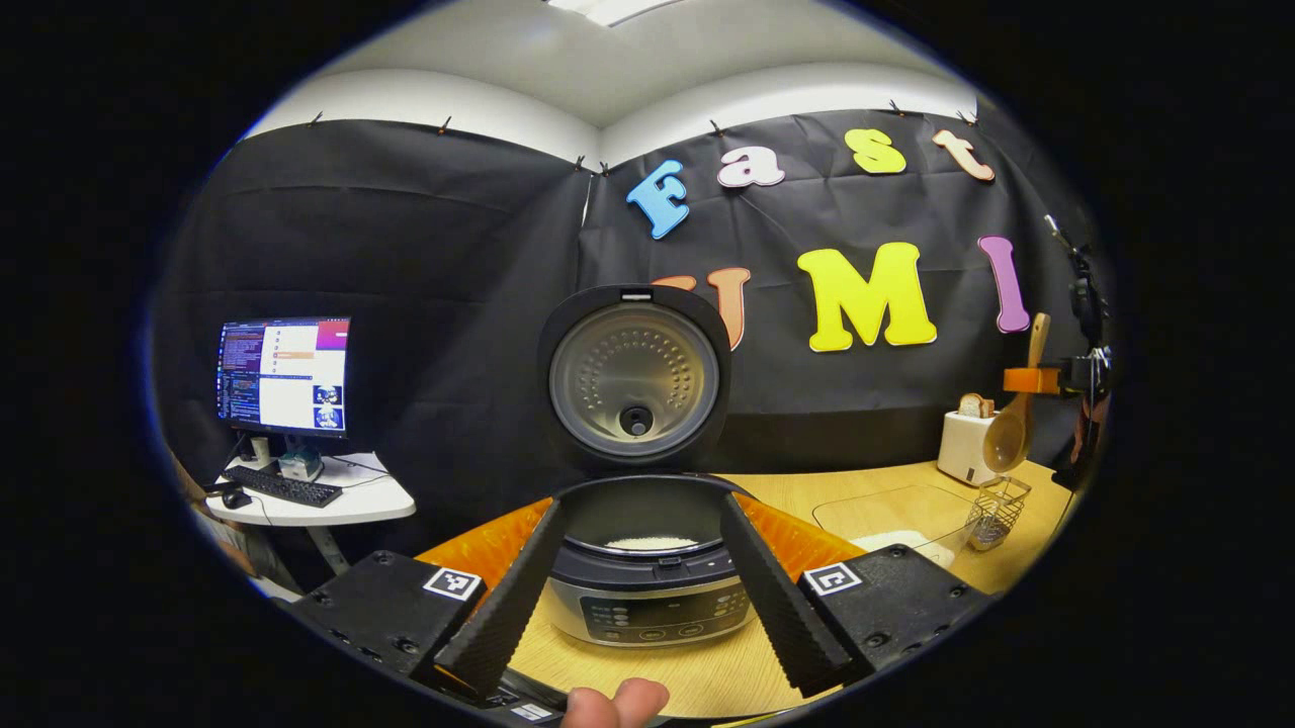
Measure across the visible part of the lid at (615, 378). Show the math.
Actual size ~ 19.5 cm
Opposite edges: (542, 378), (726, 378)
Size in pixels = 726 - 542 = 184 px
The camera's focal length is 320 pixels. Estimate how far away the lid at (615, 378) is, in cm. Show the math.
Distance from the camera = focal length * actual size / size in pixels = 320 * 19.5 / 184 = 33.9 cm
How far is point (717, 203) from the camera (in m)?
0.84
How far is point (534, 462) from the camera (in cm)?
92.5
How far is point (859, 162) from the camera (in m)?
0.56
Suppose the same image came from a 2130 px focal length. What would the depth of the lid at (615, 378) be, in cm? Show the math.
Distance from the camera = focal length * actual size / size in pixels = 2130 * 19.5 / 184 = 225.7 cm
